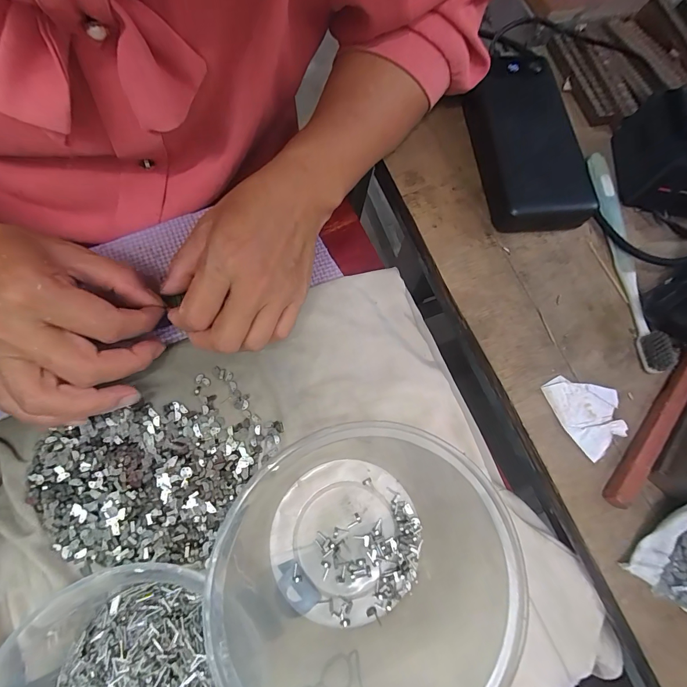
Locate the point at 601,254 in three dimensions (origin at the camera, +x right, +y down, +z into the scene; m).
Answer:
(0.201, -0.069, 0.286)

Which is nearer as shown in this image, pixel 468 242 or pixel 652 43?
pixel 468 242

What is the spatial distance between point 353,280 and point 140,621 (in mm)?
246

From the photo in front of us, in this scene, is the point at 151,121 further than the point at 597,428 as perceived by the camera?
No

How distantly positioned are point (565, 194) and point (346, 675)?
34.8cm

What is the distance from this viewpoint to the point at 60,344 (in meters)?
0.193

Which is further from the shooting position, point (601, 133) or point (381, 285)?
point (601, 133)

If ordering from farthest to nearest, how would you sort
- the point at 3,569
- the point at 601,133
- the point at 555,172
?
1. the point at 601,133
2. the point at 555,172
3. the point at 3,569

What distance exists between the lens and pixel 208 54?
20.9 cm

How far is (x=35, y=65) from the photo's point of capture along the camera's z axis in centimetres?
18.3

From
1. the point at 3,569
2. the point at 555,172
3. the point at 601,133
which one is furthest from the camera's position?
the point at 601,133

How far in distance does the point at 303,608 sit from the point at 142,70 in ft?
1.044

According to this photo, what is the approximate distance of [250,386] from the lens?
253 millimetres

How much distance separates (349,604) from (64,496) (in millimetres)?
180

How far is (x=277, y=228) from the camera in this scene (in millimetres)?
224

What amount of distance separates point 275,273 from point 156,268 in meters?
0.112

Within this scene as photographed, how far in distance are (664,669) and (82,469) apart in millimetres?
348

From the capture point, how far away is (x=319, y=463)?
0.804ft

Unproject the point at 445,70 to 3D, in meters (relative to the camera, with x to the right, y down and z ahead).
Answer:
(0.074, -0.197, 0.265)

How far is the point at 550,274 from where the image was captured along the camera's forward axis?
0.900ft

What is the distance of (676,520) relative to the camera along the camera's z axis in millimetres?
211

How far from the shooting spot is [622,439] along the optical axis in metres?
0.239

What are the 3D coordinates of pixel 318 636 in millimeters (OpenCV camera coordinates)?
(-15, 177, 221)
